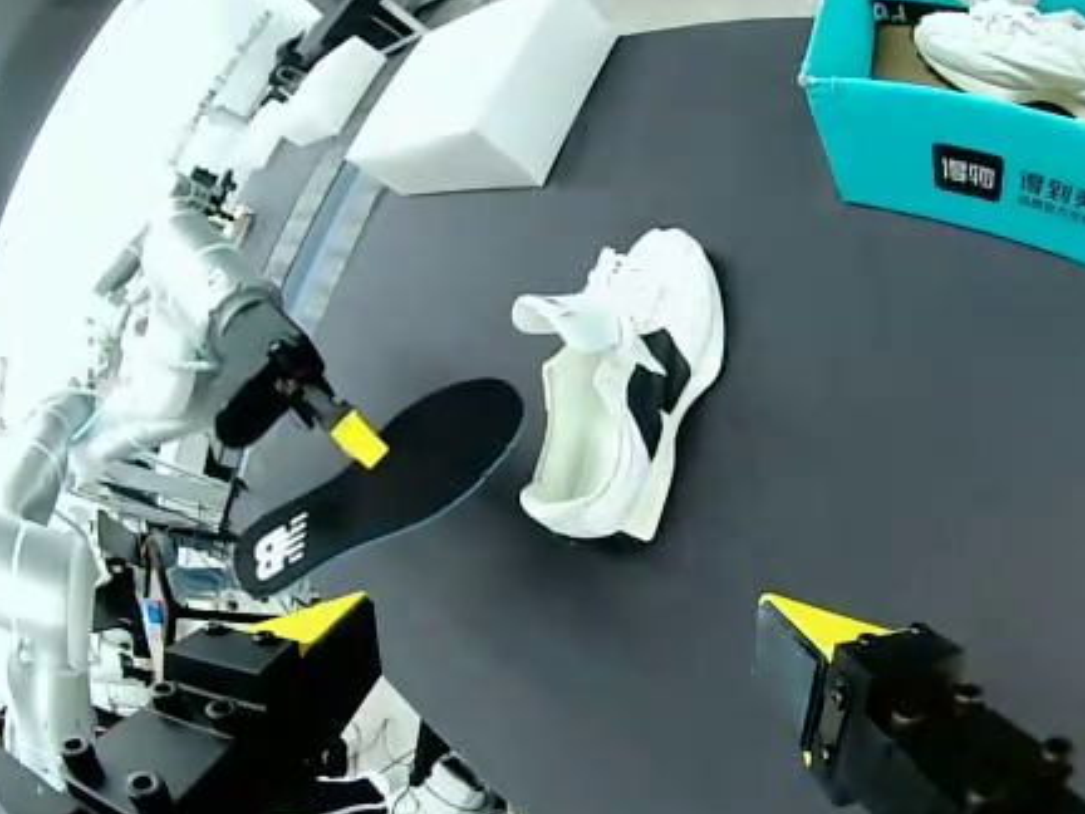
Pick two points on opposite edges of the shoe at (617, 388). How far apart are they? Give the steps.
True span ≈ 24.0 cm
Edge pixels: (617, 252), (617, 533)
Span in the image = 533 - 252 = 281 px
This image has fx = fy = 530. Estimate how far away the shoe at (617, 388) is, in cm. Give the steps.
Depth = focal length * true span / span in the image = 530 * 24.0 / 281 = 45.3 cm
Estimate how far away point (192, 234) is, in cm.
42.2
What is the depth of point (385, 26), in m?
2.780
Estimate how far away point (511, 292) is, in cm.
63.7
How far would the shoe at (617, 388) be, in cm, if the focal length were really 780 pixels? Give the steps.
Depth = focal length * true span / span in the image = 780 * 24.0 / 281 = 66.6 cm
